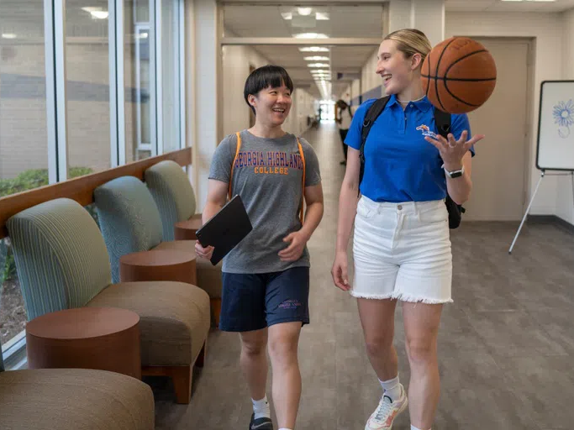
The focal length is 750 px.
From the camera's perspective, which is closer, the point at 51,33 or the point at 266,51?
the point at 51,33

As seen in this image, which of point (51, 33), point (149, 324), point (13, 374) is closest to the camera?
point (13, 374)

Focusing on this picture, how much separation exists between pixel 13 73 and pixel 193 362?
1.75 meters

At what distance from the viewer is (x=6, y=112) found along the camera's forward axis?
12.4 feet

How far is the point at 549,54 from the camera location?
9783mm

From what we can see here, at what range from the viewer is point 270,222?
2844 mm

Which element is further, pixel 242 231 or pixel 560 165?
pixel 560 165

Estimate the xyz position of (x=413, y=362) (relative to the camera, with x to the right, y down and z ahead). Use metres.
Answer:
(0.47, 0.54, 2.75)

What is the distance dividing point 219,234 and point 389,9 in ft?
23.3

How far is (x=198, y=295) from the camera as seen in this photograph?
156 inches

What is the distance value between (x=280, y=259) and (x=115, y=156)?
336 centimetres

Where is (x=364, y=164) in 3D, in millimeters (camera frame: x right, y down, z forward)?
(289, -190, 2794)

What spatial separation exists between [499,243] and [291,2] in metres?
3.79

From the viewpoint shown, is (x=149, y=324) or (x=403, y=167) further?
(x=149, y=324)

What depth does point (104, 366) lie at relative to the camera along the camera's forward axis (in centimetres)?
297

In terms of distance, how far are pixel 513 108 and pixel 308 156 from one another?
25.8ft

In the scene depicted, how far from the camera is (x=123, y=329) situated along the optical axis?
3.05 meters

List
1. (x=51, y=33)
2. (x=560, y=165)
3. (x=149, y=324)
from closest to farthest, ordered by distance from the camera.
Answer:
(x=149, y=324) → (x=51, y=33) → (x=560, y=165)

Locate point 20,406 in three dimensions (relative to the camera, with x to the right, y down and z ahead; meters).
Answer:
(-0.82, 0.59, 2.31)

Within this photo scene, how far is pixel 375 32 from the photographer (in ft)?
30.4

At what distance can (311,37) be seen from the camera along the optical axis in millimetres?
9257

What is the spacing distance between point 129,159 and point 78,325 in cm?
335

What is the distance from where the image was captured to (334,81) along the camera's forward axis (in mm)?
13903
